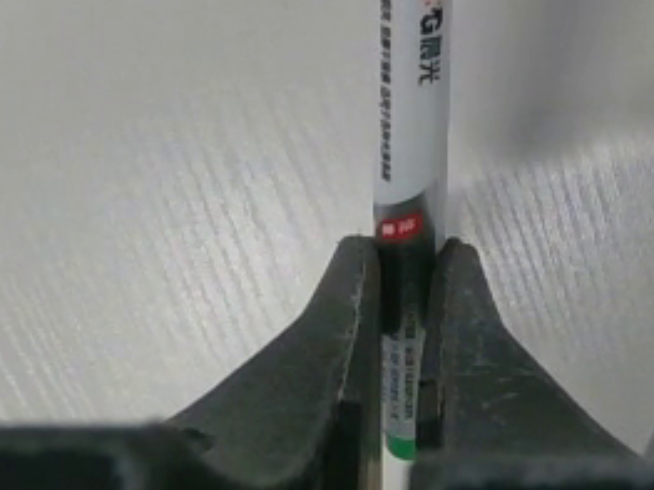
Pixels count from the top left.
From where the camera stands, is the surface at x=349, y=379 or the surface at x=391, y=312 closer? Reply in plain English. -> From the camera's viewpoint, the closer of the surface at x=349, y=379 and the surface at x=391, y=312 is the surface at x=349, y=379.
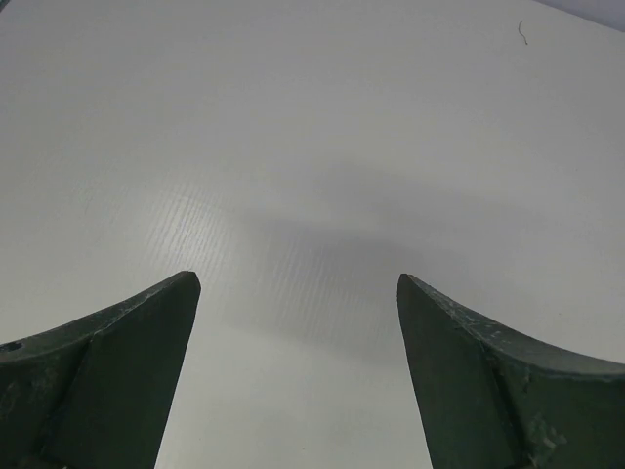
From where the camera stands, is the surface at x=140, y=129 or the surface at x=137, y=351 closer? Reply in plain English. -> From the camera's viewpoint, the closer of the surface at x=140, y=129 and the surface at x=137, y=351 is the surface at x=137, y=351.
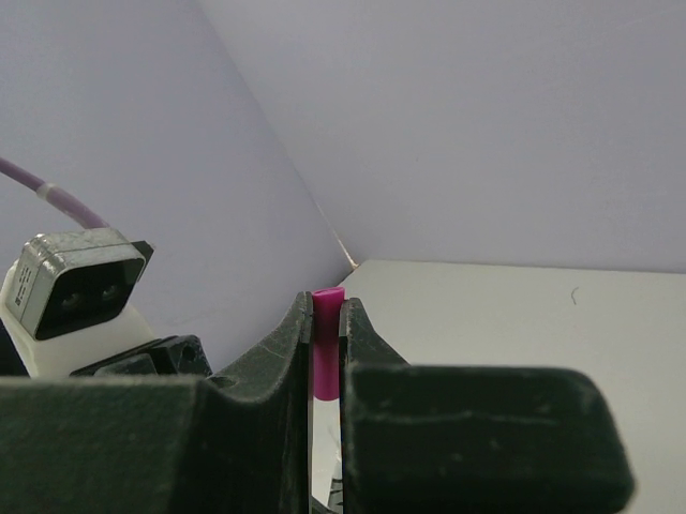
From where the camera stands, is the surface at x=103, y=364 or the surface at x=637, y=186 closer? Reply in plain English. -> From the camera's viewpoint, the closer of the surface at x=103, y=364 and the surface at x=637, y=186 is the surface at x=103, y=364.
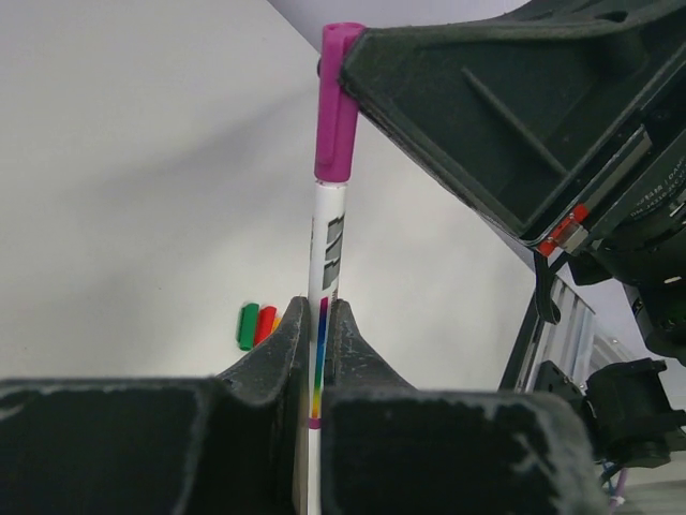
From where the camera stands, is the surface at x=440, y=111 or the surface at x=394, y=220 closer? Reply in plain English. -> From the camera's viewpoint, the closer of the surface at x=440, y=111 and the surface at x=394, y=220 is the surface at x=440, y=111.
